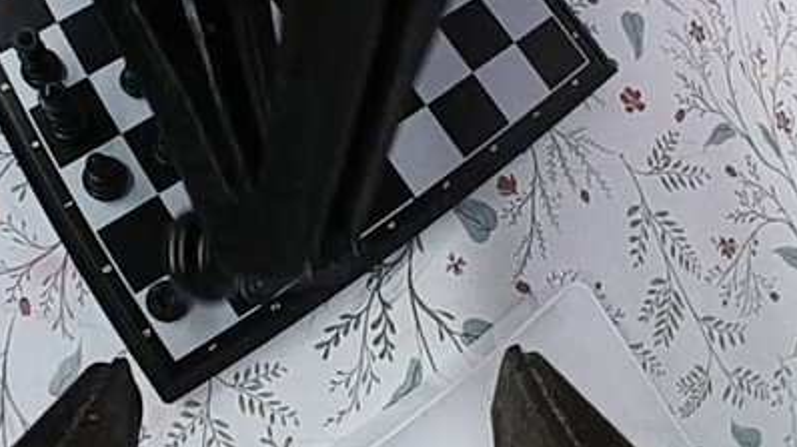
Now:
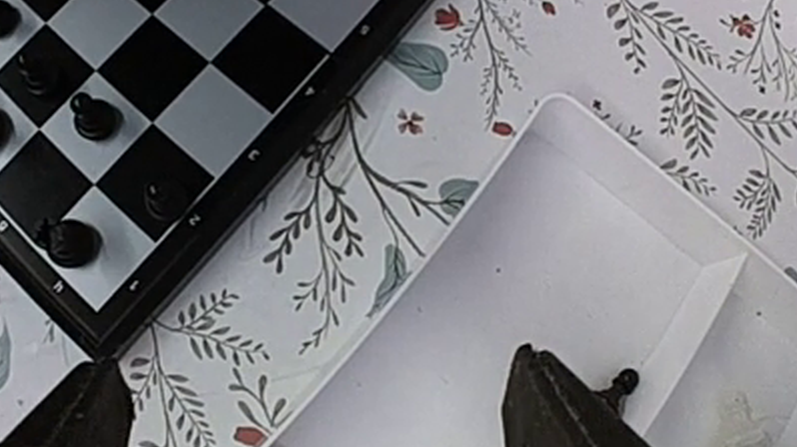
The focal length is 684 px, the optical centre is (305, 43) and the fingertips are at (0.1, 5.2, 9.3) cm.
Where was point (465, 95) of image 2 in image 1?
[502, 252]
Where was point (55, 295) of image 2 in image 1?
[141, 338]
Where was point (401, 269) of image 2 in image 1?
[418, 379]
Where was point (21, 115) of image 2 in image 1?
[143, 176]
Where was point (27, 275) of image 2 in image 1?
[119, 316]
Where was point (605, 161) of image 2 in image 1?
[590, 331]
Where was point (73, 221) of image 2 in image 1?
[172, 282]
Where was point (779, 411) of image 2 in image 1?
out of view
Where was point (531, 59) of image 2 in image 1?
[560, 235]
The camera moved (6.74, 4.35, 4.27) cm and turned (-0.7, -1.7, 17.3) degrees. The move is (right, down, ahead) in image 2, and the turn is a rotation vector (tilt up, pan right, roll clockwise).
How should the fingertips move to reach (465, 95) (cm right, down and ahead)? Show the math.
In image 1: (502, 252)
Lens distortion: too large to triangulate
Depth ≈ 27.0 cm
Right of the camera ≈ 6.5 cm
Down from the camera ≈ 2.1 cm
From the fingertips = (right, down, depth) - fingertips = (6.5, 2.1, 27.0) - (0.1, 5.2, 9.3) = (6.4, -3.1, 17.7) cm
Between the fingers? no
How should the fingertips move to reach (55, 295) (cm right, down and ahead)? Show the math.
In image 1: (141, 338)
Lens distortion: too large to triangulate
Depth ≈ 21.9 cm
Right of the camera ≈ -8.8 cm
Down from the camera ≈ 8.9 cm
From the fingertips = (right, down, depth) - fingertips = (-8.8, 8.9, 21.9) - (0.1, 5.2, 9.3) = (-8.9, 3.7, 12.6) cm
Between the fingers? no
